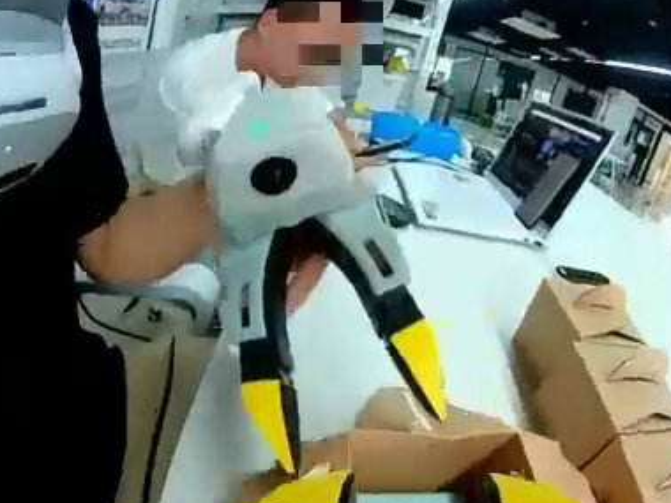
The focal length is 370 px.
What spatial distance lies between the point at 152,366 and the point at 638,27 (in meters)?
4.73

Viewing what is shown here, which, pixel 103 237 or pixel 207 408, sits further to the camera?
pixel 103 237

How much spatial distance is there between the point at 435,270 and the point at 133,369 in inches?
16.08

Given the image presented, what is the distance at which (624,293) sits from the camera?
27.7 cm

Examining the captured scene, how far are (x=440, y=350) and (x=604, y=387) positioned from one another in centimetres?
16.7

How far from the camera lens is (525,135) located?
753mm

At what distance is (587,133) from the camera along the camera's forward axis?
54.4 cm

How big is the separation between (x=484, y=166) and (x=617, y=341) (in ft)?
2.86

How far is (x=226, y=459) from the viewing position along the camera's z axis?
222 millimetres

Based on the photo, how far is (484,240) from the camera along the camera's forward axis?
581 mm

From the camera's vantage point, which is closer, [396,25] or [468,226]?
[468,226]

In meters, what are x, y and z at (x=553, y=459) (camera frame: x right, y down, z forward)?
(0.121, 0.119, 0.162)

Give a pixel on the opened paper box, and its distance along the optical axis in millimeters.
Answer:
(438, 456), 179 millimeters

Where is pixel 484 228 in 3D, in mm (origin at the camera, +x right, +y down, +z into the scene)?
(250, -43, 597)

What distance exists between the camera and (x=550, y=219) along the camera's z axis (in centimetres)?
57.0

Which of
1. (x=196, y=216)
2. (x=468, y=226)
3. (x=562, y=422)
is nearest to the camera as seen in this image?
(x=562, y=422)

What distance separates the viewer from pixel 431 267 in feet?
1.58

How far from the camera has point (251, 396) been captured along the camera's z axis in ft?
0.55
